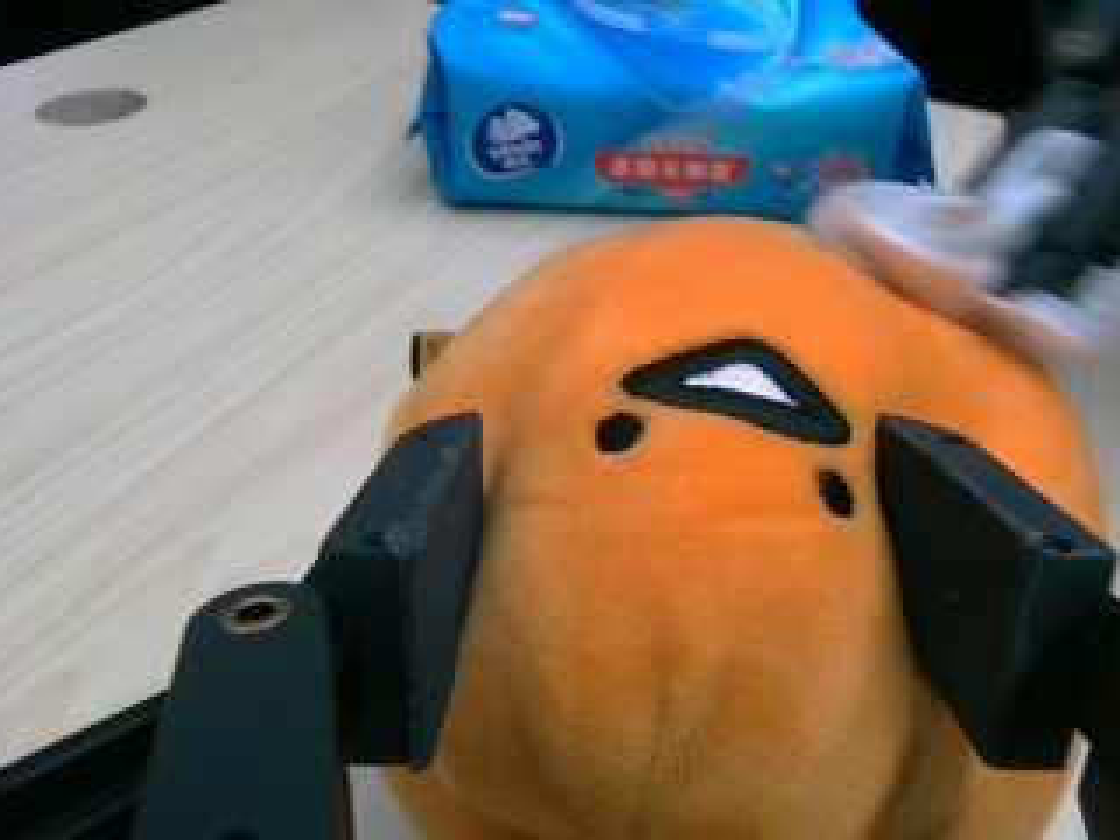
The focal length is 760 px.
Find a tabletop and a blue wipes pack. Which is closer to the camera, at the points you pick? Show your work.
Tabletop: pixel (92, 351), depth ~ 23.8 cm
Blue wipes pack: pixel (673, 106), depth ~ 28.1 cm
Depths: 23.8 < 28.1
Closer: tabletop
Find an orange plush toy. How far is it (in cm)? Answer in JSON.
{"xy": [726, 526], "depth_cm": 8.1}
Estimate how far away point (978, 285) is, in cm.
11.9
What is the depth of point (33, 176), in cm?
31.9
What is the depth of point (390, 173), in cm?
33.6
